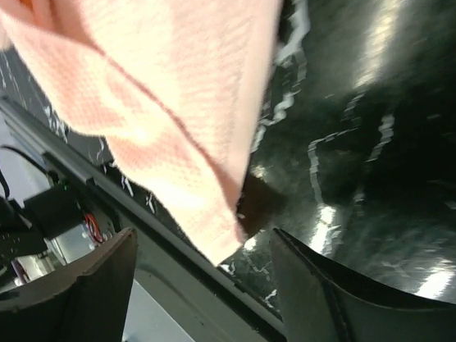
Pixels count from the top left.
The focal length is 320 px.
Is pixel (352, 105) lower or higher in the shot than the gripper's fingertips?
higher

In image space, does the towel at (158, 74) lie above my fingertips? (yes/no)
yes

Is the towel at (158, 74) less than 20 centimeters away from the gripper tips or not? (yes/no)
yes

